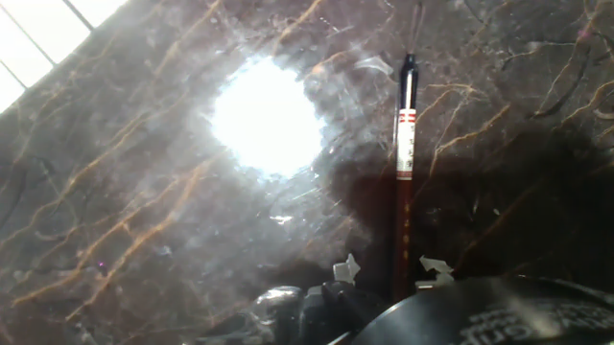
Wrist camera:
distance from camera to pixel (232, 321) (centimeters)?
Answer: 22.3
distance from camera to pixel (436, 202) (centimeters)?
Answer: 22.8
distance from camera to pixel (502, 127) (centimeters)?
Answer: 22.7
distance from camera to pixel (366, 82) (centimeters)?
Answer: 22.6
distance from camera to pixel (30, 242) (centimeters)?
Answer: 22.7
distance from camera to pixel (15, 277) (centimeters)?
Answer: 22.7
